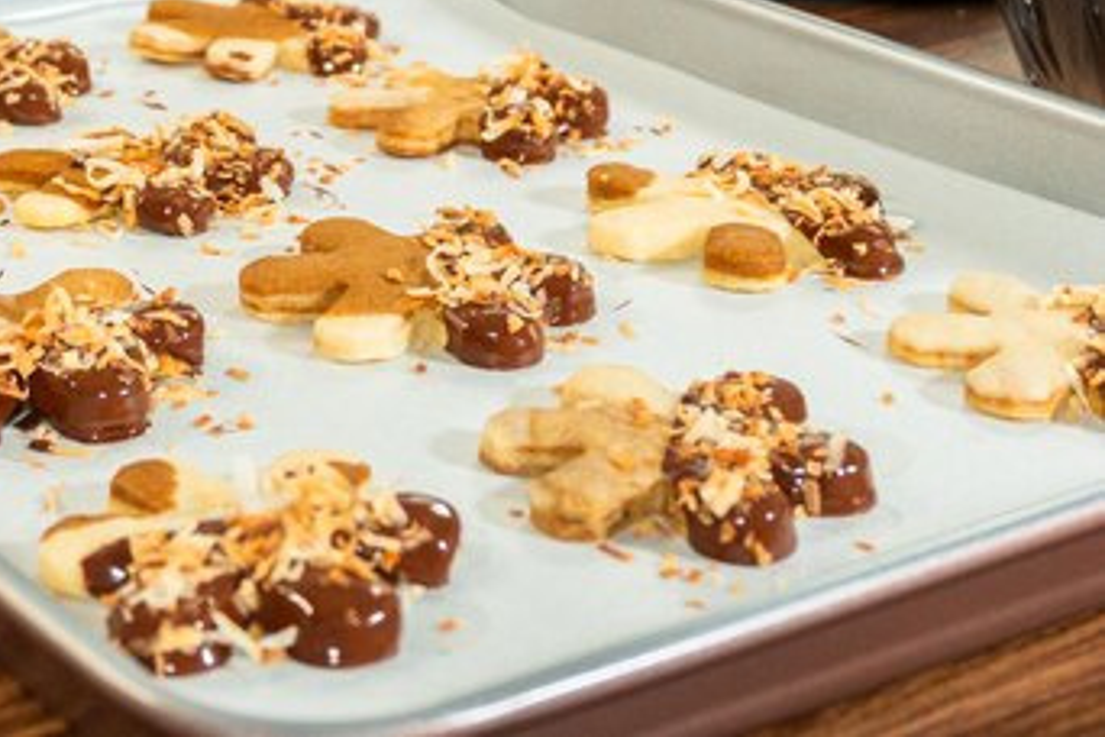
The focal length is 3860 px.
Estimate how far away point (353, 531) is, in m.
0.929
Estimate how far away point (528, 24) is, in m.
1.310
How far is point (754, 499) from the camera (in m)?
0.949
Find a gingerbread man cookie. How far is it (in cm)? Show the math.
Pixel: (253, 564)
Endpoints: (40, 570), (457, 554)
Apparent span = √((457 − 40)² + (570 − 554)²) = 417 px
True span ≈ 10.0 cm
Distance from the camera = focal length × true span ÷ apparent span = 3860 × 10.0 ÷ 417 = 92.6 cm
